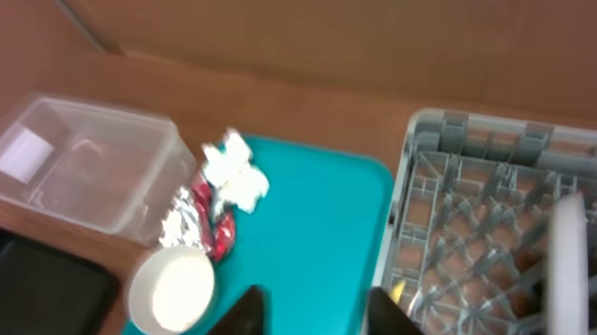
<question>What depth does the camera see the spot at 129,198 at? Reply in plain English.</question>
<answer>The camera is 24.9 in from the spot at 129,198.</answer>
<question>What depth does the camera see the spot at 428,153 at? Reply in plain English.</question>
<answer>The camera is 20.1 in from the spot at 428,153.</answer>
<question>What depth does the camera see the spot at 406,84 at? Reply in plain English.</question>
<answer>The camera is 23.5 in from the spot at 406,84.</answer>
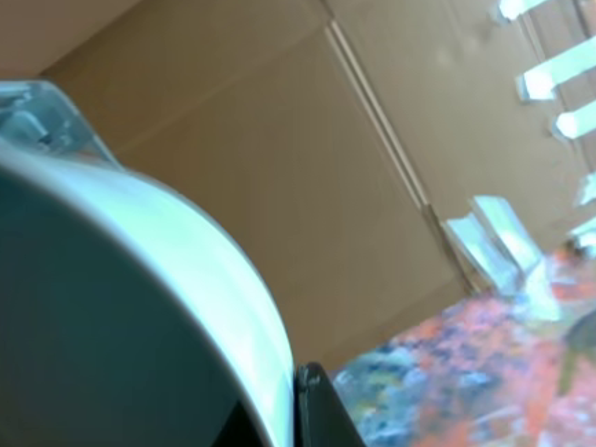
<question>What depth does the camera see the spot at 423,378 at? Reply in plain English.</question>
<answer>The camera is 38.1 in from the spot at 423,378.</answer>
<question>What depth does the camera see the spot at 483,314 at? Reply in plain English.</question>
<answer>The camera is 36.7 in from the spot at 483,314.</answer>
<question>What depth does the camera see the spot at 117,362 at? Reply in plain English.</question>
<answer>The camera is 4.7 in from the spot at 117,362.</answer>
